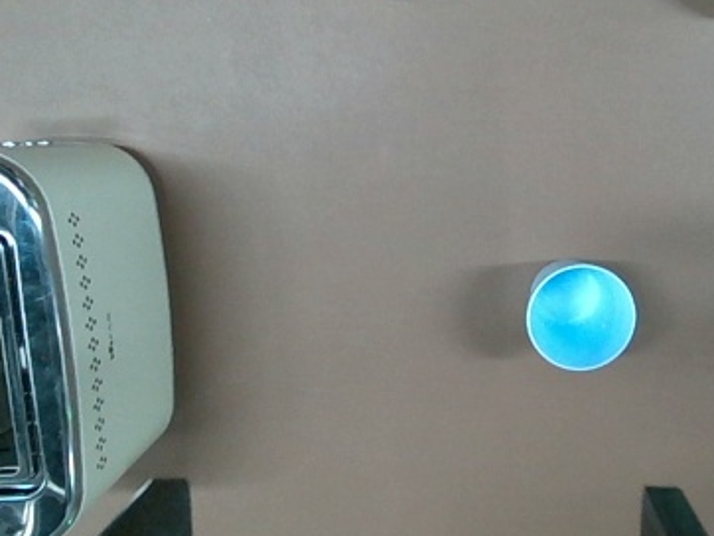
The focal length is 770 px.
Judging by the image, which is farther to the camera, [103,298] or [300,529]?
[300,529]

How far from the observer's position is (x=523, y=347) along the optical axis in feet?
2.031

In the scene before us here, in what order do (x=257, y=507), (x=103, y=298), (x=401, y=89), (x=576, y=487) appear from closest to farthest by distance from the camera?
(x=103, y=298), (x=401, y=89), (x=576, y=487), (x=257, y=507)

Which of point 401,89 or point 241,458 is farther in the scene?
point 241,458

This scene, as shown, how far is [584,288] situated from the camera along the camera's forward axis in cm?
58.3

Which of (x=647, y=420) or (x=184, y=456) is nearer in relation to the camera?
(x=647, y=420)

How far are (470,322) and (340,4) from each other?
10.68 inches

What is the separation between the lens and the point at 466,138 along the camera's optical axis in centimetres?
59.6

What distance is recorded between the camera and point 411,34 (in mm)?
587

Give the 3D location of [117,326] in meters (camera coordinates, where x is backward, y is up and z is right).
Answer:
(-0.545, -0.039, -0.159)

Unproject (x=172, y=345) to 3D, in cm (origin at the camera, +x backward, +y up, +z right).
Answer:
(-65.7, -6.3, -14.9)

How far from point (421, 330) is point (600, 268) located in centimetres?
16.0

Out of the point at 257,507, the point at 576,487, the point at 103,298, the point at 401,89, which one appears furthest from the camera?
the point at 257,507

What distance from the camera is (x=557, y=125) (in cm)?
58.3

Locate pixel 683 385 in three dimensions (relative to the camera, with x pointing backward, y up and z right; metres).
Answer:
(-0.606, -0.098, 0.270)

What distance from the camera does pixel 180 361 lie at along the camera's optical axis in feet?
2.168

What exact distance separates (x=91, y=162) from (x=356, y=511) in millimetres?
352

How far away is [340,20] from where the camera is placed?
59.3cm

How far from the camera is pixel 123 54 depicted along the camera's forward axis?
0.621 metres

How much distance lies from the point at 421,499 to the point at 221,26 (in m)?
0.419

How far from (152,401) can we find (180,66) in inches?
10.18

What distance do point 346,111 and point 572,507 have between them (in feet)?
1.249

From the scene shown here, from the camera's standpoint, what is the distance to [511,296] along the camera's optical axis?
0.613m
